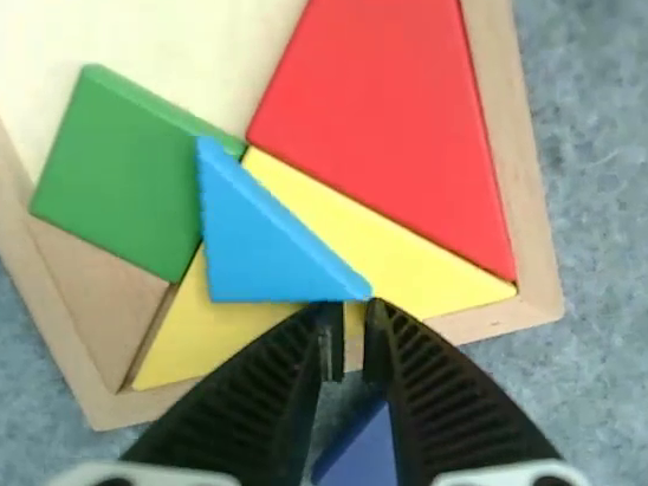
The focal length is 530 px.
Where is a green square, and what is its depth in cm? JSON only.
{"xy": [116, 172], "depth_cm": 11.3}
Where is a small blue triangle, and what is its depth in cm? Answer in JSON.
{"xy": [252, 241], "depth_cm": 11.0}
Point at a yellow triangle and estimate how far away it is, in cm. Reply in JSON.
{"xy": [413, 266], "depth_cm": 12.1}
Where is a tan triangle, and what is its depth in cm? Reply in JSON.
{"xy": [109, 297], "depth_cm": 12.3}
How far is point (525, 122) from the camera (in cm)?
11.2
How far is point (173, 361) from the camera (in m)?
0.13
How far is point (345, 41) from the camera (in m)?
0.10
